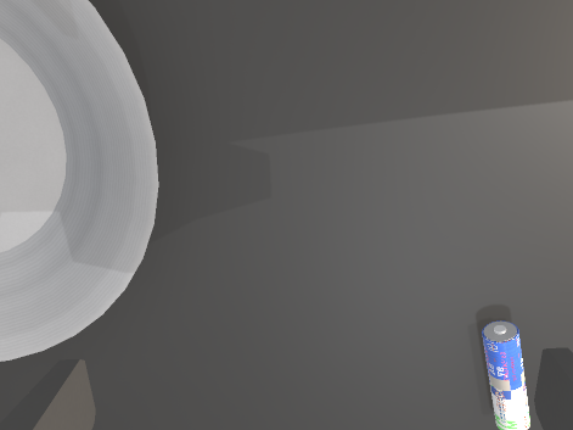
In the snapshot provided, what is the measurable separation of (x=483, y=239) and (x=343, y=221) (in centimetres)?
5.5

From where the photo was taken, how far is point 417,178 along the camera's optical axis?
22.1 cm

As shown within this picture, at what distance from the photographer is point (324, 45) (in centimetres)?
20.2

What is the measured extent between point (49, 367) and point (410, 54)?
0.197 metres

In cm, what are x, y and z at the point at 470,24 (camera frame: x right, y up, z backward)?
(6.1, 6.3, -19.8)

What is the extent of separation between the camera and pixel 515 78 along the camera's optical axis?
20.4 centimetres

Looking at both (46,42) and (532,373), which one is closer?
(46,42)

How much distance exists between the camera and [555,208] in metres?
0.224

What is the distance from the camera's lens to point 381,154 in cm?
21.7

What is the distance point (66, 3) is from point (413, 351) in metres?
0.185

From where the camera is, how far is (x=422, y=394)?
0.861 ft

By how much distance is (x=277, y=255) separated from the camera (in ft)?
0.773

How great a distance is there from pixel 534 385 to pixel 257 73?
179mm

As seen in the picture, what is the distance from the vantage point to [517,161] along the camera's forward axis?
0.217m

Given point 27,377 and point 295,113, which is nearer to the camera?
point 295,113

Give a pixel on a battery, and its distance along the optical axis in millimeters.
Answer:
[506, 377], 240 millimeters

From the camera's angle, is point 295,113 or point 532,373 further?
point 532,373

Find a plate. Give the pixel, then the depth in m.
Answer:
(23, 174), 0.220 m

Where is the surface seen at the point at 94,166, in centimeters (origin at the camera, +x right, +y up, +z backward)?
(-6.7, 1.7, -21.2)
